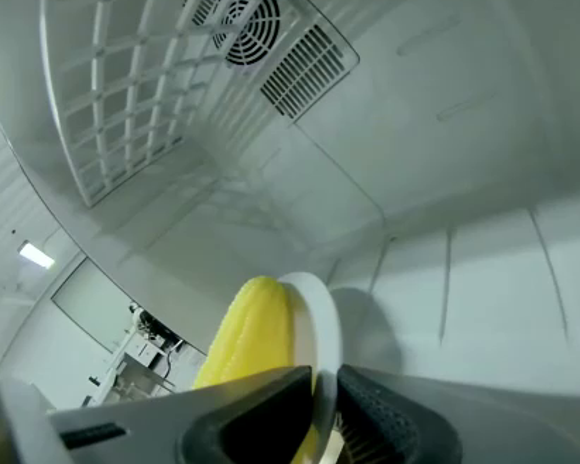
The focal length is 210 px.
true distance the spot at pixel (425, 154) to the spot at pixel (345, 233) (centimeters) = 13.8
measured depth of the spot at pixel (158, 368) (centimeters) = 328.1
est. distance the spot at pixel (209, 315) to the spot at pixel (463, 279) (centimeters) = 26.1
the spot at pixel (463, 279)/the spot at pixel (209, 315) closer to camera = spot at pixel (463, 279)
